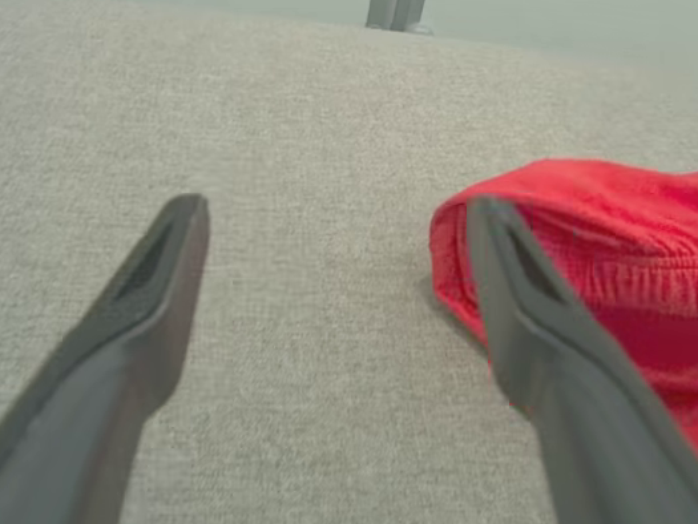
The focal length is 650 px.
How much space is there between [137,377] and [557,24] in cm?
82.9

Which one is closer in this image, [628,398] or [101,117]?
[628,398]

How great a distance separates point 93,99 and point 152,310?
257 millimetres

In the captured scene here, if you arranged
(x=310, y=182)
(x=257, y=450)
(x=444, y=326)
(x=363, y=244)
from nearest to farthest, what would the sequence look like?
(x=257, y=450), (x=444, y=326), (x=363, y=244), (x=310, y=182)

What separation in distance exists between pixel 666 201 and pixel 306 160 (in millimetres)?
151

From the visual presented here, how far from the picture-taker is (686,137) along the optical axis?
0.386m

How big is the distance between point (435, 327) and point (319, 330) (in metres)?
0.043

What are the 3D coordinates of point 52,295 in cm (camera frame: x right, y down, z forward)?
(-10.2, 1.2, 22.0)

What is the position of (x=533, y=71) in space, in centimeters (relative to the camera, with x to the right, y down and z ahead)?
(12.4, -12.8, 42.9)

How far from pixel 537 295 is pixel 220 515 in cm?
13.5

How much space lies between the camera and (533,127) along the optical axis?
1.177 ft

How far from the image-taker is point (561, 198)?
7.98 inches

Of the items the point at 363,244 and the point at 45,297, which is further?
the point at 363,244

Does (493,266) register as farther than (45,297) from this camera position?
No

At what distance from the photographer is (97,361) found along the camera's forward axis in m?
0.075

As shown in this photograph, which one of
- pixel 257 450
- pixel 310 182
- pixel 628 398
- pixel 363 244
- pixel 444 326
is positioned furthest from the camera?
pixel 310 182

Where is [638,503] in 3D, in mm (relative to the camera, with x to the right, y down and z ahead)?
(27, 23, 66)

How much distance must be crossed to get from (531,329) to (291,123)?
0.254 meters

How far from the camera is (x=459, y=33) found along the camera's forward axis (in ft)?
2.579

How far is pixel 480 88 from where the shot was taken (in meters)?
0.388

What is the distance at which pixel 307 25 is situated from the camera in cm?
42.9

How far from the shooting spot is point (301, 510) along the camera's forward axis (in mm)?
193

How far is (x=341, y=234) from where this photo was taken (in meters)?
0.266
